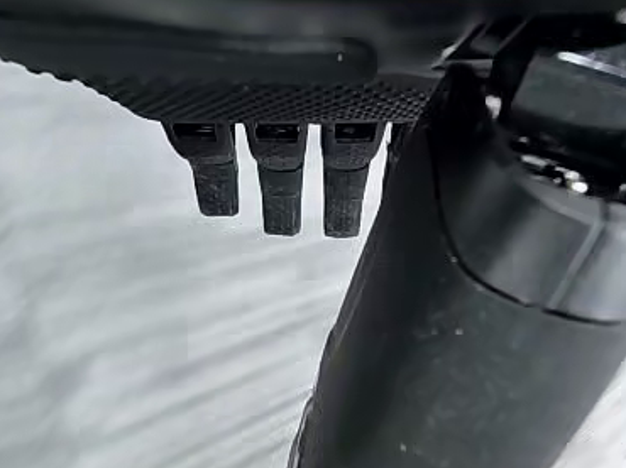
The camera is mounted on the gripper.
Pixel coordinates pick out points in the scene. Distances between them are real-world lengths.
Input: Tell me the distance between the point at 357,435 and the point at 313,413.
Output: 1.3 cm
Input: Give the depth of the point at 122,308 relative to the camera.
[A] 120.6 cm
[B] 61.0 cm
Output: B
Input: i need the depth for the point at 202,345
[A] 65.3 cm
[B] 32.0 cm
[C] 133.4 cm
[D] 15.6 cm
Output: A
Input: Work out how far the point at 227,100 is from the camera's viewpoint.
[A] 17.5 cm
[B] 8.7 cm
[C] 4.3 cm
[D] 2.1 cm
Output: B
